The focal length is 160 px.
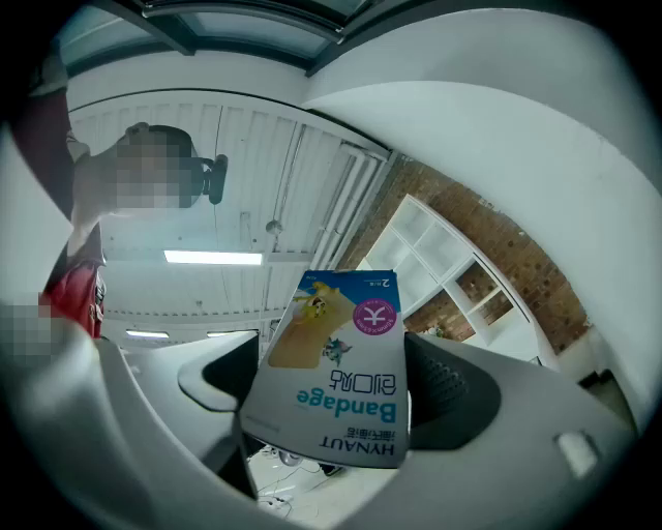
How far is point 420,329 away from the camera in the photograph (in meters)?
1.314

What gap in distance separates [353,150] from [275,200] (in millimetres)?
1117

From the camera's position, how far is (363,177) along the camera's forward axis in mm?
1577

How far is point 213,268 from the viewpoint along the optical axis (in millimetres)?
2320

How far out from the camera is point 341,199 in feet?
5.647

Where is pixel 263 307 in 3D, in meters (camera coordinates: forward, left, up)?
(3.764, 1.746, -1.223)

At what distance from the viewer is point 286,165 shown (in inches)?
63.43

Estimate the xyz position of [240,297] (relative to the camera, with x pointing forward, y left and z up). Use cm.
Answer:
(315.5, 201.2, -82.4)

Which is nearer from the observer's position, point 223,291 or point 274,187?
point 274,187

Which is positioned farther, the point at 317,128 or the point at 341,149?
the point at 341,149

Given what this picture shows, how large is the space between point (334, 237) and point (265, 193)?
1.075 m

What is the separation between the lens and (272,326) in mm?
4447

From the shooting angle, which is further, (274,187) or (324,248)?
(324,248)

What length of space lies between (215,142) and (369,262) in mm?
2015

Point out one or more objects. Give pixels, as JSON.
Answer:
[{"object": "box", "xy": [337, 372]}]

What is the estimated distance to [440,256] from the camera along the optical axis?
1.113 meters

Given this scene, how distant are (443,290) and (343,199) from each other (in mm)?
1374

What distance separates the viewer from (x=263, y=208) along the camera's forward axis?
6.225 ft
